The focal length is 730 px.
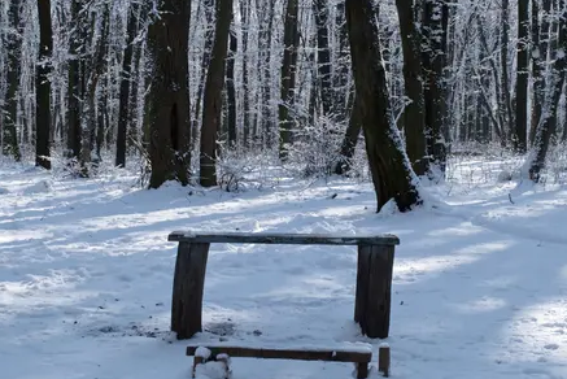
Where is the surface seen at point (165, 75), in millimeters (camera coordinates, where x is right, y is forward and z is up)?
(-2134, 13117, 2053)

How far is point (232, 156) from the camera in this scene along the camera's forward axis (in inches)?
813

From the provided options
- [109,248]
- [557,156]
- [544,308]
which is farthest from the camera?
[557,156]

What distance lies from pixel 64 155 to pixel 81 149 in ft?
4.27

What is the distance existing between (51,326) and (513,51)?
124ft

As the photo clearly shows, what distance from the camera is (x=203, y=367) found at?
4.38 meters

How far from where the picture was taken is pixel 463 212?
1045 centimetres

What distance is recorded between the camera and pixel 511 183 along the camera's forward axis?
14.4 m

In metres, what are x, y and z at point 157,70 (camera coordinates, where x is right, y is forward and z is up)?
(-2.27, 13.12, 2.15)

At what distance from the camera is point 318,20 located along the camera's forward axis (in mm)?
20515

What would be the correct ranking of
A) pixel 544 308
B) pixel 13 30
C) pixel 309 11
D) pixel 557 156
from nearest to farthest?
pixel 544 308 < pixel 557 156 < pixel 13 30 < pixel 309 11

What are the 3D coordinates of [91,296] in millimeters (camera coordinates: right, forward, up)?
(-1661, 6333, -925)

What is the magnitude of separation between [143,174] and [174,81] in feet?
6.56

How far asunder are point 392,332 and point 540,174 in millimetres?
10847

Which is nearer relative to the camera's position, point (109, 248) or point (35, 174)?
point (109, 248)

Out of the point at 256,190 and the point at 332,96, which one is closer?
the point at 256,190

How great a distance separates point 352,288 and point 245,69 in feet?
108

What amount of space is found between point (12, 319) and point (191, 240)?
5.29 feet

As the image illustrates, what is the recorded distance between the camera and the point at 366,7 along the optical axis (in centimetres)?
977

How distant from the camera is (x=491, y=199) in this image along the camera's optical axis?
1195 cm

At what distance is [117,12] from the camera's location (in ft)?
80.0

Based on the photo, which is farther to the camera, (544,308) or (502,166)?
(502,166)

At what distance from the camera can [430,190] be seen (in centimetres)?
1099
